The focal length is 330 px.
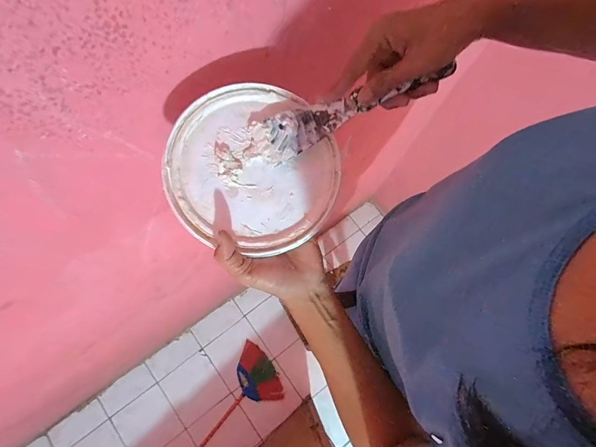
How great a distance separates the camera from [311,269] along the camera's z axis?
1.118 ft

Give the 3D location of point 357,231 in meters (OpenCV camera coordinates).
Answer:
(0.398, 0.053, 2.228)

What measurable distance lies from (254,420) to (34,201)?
196.3 centimetres

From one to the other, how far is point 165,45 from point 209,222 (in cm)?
18.0

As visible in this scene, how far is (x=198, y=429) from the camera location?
6.347 ft

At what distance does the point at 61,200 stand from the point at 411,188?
1.78 m

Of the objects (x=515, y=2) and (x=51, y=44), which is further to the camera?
(x=515, y=2)

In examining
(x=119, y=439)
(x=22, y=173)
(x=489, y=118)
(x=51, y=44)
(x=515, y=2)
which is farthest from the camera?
(x=119, y=439)

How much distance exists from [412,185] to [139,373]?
196.5cm

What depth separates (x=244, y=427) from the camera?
6.385 ft

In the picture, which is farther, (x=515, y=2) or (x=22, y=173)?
(x=22, y=173)

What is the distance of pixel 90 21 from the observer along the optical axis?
0.881ft

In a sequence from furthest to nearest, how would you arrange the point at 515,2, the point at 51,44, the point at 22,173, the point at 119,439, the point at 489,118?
the point at 119,439, the point at 489,118, the point at 22,173, the point at 515,2, the point at 51,44

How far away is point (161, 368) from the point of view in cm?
200.9

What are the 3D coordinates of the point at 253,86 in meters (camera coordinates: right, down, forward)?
(-0.047, -0.146, 0.351)

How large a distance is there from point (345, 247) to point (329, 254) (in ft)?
0.39

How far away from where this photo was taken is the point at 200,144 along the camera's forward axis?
34.1cm

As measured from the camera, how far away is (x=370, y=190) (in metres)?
2.09

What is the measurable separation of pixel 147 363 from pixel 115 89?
2086mm

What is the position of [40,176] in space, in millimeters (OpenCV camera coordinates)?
(-286, -52, 367)

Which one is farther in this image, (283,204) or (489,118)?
(489,118)

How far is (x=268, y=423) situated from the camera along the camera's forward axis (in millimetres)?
1958

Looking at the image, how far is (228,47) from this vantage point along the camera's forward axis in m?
0.38
